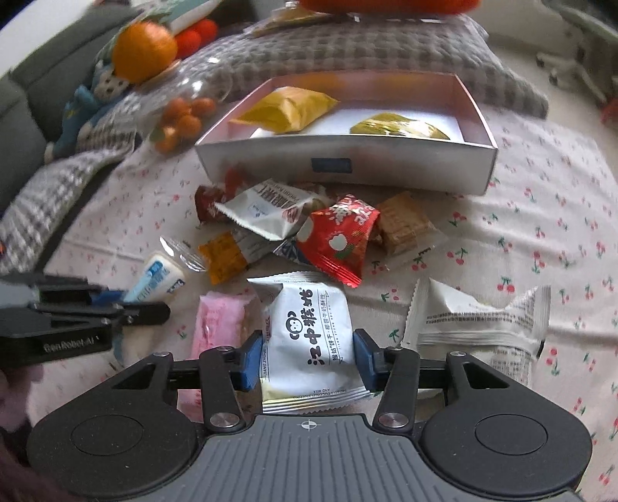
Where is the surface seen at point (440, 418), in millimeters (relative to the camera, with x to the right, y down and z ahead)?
(29, 34, 54)

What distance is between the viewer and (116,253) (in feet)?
0.955

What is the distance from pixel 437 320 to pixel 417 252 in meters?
0.060

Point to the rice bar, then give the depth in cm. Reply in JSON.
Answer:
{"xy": [158, 280], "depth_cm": 19.7}

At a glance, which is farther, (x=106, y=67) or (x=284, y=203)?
(x=106, y=67)

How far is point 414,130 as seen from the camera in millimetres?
221

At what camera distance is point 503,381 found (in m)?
0.064

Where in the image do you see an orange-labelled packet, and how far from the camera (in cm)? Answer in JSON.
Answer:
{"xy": [226, 255], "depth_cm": 22.2}

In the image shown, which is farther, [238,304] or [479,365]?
[238,304]

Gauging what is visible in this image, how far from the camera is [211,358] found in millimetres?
87

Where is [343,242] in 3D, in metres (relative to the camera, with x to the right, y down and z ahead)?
(0.020, -0.015, 0.174)

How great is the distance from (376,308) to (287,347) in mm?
86

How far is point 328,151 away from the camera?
0.205m

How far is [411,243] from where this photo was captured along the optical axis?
19.2 cm

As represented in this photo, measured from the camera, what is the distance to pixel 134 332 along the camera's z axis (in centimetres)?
21.8

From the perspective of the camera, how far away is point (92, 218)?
35.7 centimetres

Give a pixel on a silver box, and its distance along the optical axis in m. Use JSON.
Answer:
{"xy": [386, 170], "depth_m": 0.204}

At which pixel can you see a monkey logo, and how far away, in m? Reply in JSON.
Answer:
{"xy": [295, 324], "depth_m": 0.122}

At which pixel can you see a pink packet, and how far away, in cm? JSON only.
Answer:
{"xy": [220, 324], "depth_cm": 17.2}

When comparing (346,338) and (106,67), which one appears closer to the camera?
(346,338)

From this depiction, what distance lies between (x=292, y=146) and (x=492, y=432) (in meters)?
0.215

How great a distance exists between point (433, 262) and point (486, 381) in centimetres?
13.4
